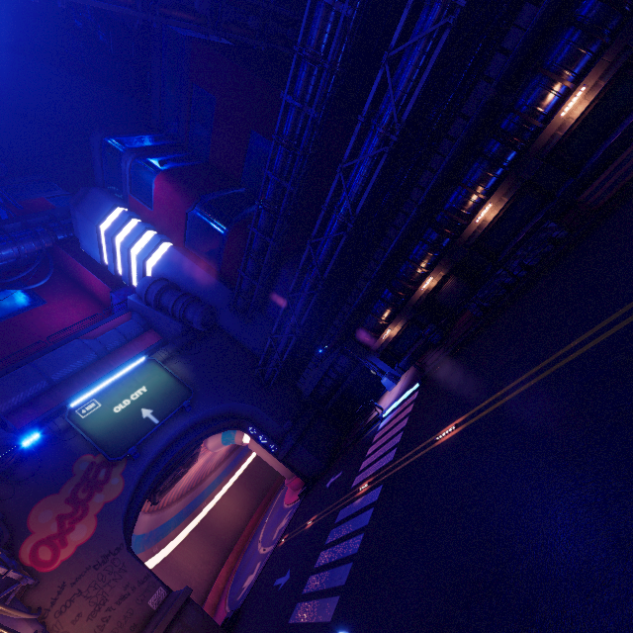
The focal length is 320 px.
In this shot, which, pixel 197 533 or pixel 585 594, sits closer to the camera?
pixel 585 594

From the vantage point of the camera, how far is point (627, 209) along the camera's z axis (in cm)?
1008

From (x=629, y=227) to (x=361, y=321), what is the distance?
16.6m

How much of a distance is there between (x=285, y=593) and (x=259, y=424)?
1613 centimetres

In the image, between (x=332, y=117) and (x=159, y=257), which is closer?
(x=332, y=117)

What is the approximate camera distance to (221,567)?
42.0 m

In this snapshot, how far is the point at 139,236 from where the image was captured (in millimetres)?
36531

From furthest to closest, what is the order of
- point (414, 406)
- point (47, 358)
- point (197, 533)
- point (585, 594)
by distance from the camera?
1. point (197, 533)
2. point (47, 358)
3. point (414, 406)
4. point (585, 594)

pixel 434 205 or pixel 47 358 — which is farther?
pixel 47 358

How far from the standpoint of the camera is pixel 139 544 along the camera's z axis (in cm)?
3072

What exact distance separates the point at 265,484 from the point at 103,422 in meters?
47.0

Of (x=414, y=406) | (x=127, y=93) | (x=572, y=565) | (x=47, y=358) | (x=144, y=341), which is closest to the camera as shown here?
(x=572, y=565)

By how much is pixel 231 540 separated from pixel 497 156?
189 feet

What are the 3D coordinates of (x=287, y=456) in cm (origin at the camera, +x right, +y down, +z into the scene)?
(-282, 1351, 3056)

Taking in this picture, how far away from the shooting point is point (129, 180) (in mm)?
35094

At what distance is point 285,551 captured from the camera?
72.0 feet

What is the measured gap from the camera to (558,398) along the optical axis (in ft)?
23.8

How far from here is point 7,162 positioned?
181 feet

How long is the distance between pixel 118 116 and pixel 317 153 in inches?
1677

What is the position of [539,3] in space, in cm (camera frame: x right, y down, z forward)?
(855, -1200, 1213)

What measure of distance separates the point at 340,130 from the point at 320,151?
2.79m

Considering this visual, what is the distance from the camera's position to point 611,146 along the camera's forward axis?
1301cm

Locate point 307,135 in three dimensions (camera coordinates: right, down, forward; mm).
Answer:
(-619, -11962, 20859)
